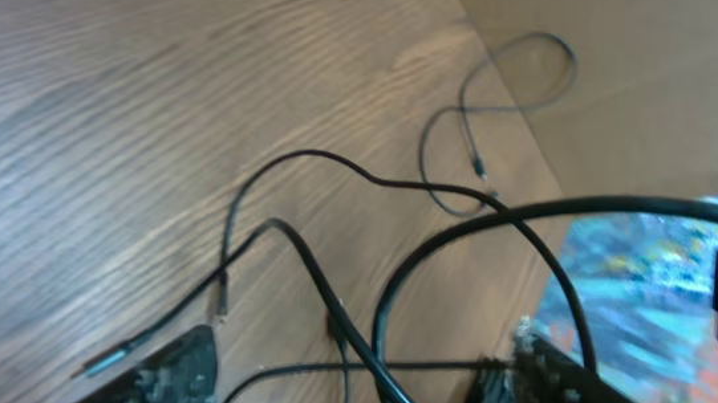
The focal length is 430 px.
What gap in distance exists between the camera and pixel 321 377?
396 mm

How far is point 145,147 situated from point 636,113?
688 millimetres

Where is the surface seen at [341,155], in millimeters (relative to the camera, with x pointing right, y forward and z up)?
(-18, 468, 49)

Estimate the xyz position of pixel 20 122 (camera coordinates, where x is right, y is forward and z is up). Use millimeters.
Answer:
(-226, 292, 53)

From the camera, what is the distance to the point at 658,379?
945 millimetres

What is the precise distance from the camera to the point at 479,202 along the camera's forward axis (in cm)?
61.8

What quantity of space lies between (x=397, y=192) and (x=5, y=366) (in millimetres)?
374

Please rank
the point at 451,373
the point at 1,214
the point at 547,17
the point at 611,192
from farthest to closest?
1. the point at 611,192
2. the point at 547,17
3. the point at 451,373
4. the point at 1,214

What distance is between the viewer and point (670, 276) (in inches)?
31.20

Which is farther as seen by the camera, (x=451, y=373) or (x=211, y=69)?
(x=451, y=373)

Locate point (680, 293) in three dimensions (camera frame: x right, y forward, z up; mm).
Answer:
(615, 801, -177)

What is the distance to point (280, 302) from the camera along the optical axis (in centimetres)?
38.5

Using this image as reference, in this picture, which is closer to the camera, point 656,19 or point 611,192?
point 656,19

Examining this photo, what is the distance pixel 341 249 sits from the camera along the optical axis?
0.441 meters

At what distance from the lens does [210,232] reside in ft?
1.178

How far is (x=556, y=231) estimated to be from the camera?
75.6cm

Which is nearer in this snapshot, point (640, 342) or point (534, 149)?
point (534, 149)

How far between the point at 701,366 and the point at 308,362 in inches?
35.88

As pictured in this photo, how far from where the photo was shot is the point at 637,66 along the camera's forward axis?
0.621 meters

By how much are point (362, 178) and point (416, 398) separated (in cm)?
24.5

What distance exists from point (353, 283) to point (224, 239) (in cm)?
14.1

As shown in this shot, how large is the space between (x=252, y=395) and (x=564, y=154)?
66.0cm

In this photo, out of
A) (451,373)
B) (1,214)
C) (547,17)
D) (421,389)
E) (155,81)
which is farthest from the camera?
(547,17)
